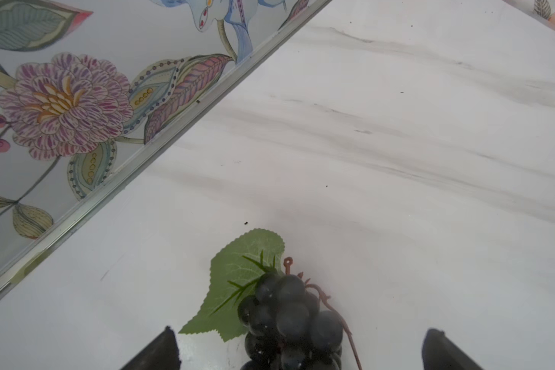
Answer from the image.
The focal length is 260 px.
**Question:** need to line up on the leaf near (21, 24), how much each way
Measure in millimetres.
**Answer:** 176 mm to the left and 108 mm up should do it.

**Question:** After a 300 mm push forward along its pointing axis, is the end effector still shy of the leaf near (21, 24)?
**Answer:** No

